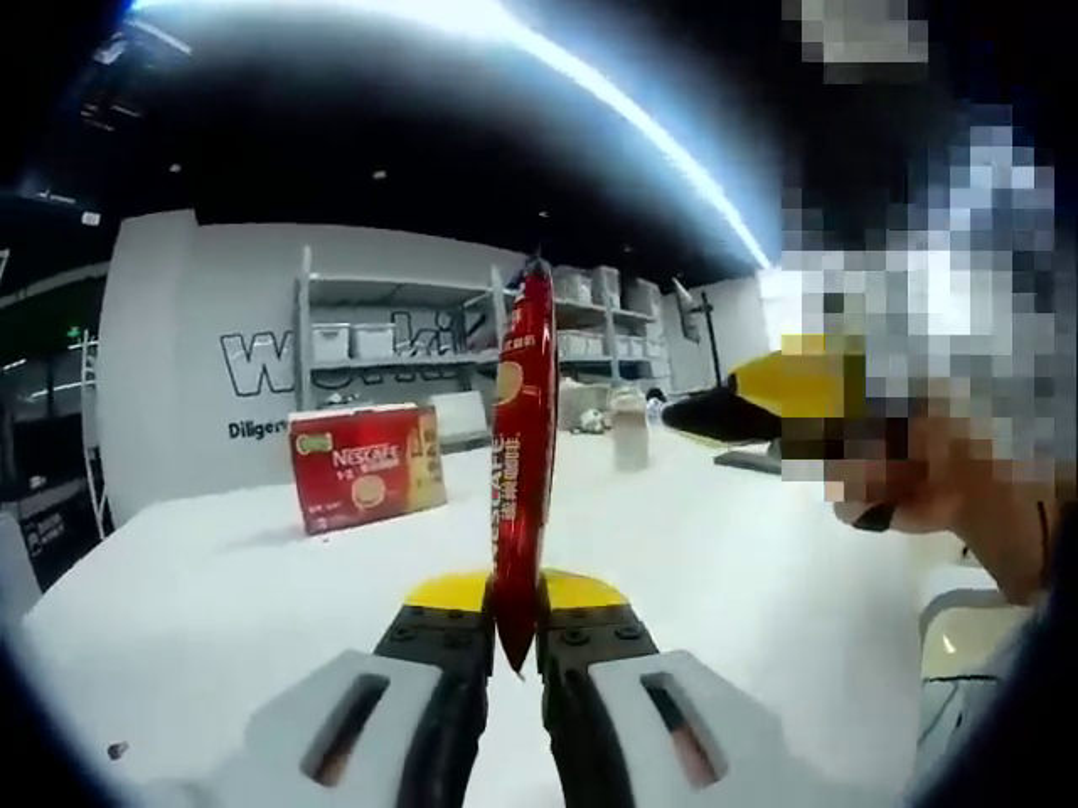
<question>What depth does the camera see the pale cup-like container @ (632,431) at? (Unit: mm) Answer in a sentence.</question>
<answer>The camera is separated from the pale cup-like container @ (632,431) by 697mm.</answer>
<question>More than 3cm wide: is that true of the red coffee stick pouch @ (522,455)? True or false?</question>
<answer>false</answer>
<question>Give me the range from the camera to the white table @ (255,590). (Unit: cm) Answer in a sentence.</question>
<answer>The distance from the camera to the white table @ (255,590) is 25.7cm.</answer>
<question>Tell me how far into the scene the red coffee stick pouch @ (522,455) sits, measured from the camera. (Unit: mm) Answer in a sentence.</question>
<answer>From the lens, the red coffee stick pouch @ (522,455) is about 102mm away.</answer>
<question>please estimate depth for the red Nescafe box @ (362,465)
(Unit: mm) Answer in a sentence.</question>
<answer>From the lens, the red Nescafe box @ (362,465) is about 491mm away.</answer>
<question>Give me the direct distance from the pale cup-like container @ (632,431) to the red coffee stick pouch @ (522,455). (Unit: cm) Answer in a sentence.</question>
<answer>The Euclidean distance from the pale cup-like container @ (632,431) to the red coffee stick pouch @ (522,455) measures 63.3cm.</answer>
